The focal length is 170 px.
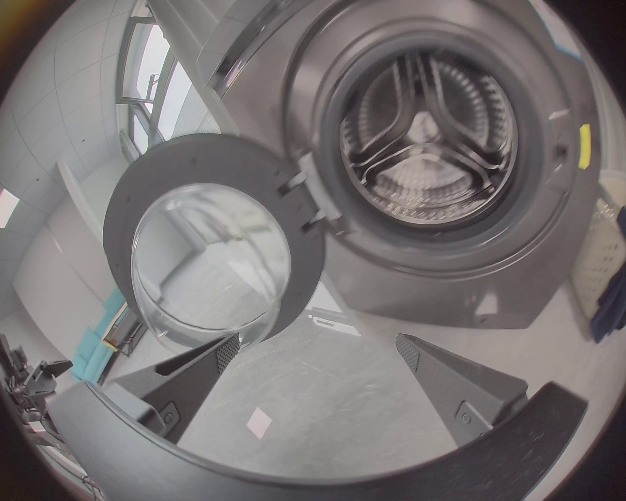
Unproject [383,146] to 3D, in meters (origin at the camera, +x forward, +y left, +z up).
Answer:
(0.436, -0.209, 0.306)

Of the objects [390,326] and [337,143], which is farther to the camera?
[390,326]

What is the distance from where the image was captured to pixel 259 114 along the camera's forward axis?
236mm

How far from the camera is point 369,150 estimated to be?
1.539 feet

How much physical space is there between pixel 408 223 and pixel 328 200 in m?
0.170

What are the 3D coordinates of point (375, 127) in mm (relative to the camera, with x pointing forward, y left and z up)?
(408, -179, 354)

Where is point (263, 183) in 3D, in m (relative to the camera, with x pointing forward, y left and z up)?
(0.248, 0.077, 0.104)

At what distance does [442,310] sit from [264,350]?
26.73 inches

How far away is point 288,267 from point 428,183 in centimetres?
46.6

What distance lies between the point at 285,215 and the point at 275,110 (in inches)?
6.90

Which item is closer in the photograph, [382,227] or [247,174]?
[247,174]

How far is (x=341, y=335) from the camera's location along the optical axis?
0.556 m

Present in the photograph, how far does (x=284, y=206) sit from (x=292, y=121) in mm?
140

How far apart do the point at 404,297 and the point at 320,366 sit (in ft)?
1.179

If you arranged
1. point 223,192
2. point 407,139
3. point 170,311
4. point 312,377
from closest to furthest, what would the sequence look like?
point 223,192, point 170,311, point 407,139, point 312,377

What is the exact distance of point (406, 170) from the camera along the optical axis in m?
0.448

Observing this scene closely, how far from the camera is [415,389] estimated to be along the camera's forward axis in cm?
32.1

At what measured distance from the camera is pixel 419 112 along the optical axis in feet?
1.019

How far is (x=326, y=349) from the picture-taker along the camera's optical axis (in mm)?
541

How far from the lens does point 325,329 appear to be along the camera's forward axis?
609 millimetres

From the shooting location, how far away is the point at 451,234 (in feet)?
0.829

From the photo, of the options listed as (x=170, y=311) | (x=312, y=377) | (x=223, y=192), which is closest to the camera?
(x=223, y=192)
